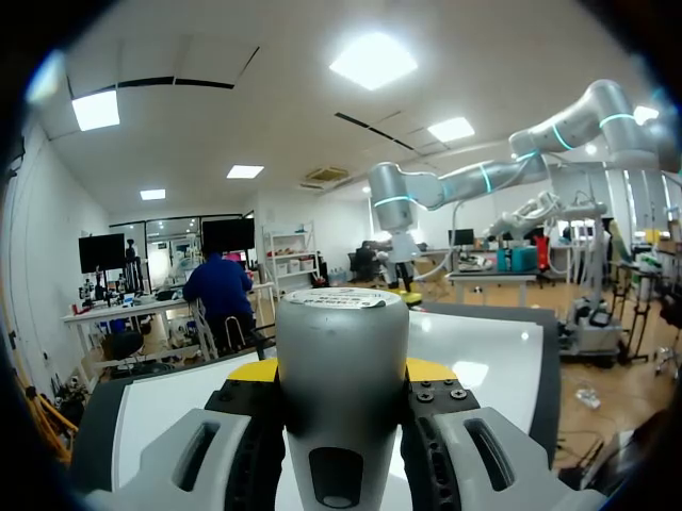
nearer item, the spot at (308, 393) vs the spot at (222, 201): spot at (308, 393)
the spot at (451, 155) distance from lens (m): 3.48
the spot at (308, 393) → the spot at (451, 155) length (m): 4.42
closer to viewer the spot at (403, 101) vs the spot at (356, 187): spot at (403, 101)
